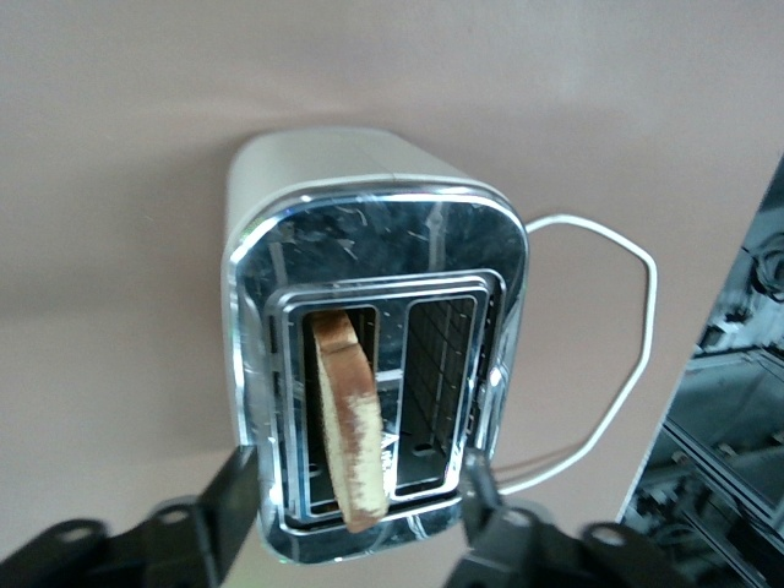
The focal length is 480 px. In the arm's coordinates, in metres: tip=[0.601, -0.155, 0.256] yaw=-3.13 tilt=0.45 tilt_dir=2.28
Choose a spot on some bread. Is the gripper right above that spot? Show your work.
Bread: at (348, 423)
Where the gripper would land: (334, 381)
Gap right in the image ≈ 0.003 m
Gap up in the image ≈ -0.018 m
Image right, in the arm's axes = (cos(yaw), sin(yaw)) = (cos(-3.13), sin(-3.13)) = (-1.000, -0.012)
Image up, in the arm's axes = (-sin(yaw), cos(yaw)) = (0.012, -1.000)
Move = gap right × image right + gap up × image up = 0.003 × (-1.000, -0.012) + (-0.018) × (0.012, -1.000) = (-0.003, 0.018) m
Target = tip + move = (0.601, -0.155) + (-0.003, 0.018) = (0.598, -0.137) m
Length of the move = √((-0.003)² + 0.018²) = 0.018 m
Lined up (within 0.02 m)? 0.018 < 0.02, so yes
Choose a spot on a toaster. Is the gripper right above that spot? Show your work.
Toaster: at (368, 234)
Where the gripper would land: (334, 381)
Gap right in the image ≈ 0.022 m
Gap up in the image ≈ 0.060 m
Image right, in the arm's axes = (cos(yaw), sin(yaw)) = (cos(-3.13), sin(-3.13)) = (-1.000, -0.012)
Image up, in the arm's axes = (-sin(yaw), cos(yaw)) = (0.012, -1.000)
Move = gap right × image right + gap up × image up = 0.022 × (-1.000, -0.012) + 0.060 × (0.012, -1.000) = (-0.021, -0.060) m
Target = tip + move = (0.601, -0.155) + (-0.021, -0.060) = (0.580, -0.215) m
Length of the move = √((-0.021)² + (-0.060)²) = 0.064 m
Lined up (within 0.02 m)? 0.064 ≥ 0.02, so no
